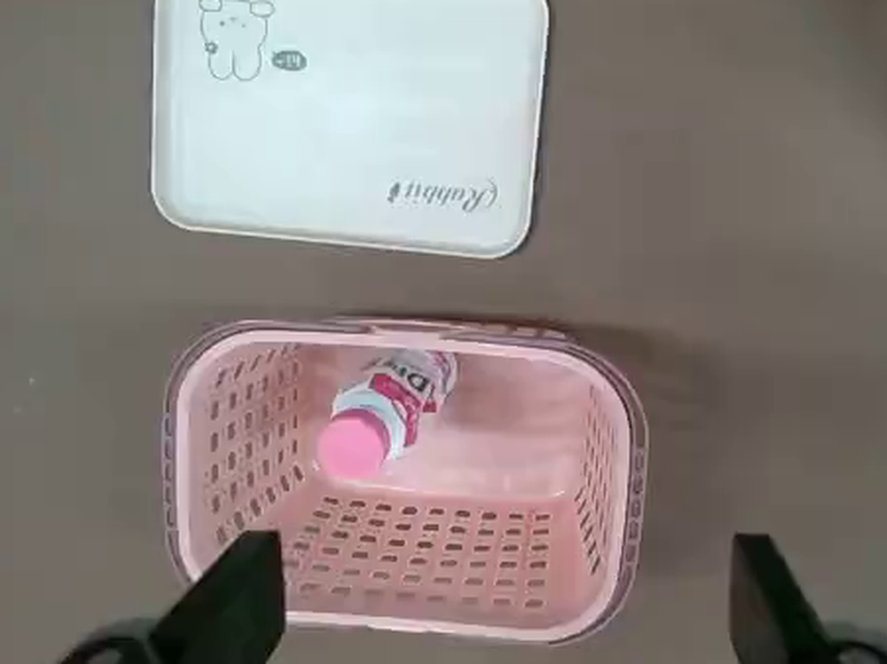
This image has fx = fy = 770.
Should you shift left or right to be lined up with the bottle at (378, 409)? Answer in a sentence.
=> With the gripper as reference, the bottle at (378, 409) sits to the left.
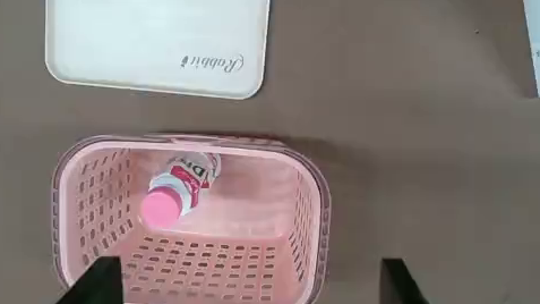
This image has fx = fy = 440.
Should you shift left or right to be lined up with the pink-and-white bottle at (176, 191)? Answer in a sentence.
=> With the gripper as reference, the pink-and-white bottle at (176, 191) sits to the left.
